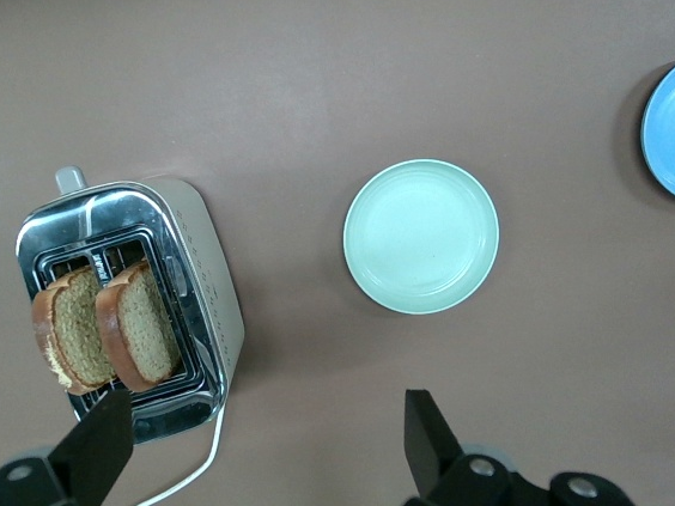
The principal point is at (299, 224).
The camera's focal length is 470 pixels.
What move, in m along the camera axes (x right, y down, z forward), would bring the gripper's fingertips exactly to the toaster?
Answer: (-0.160, -0.061, 0.253)
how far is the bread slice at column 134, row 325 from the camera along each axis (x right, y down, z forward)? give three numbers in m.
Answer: (-0.144, 0.089, 0.405)
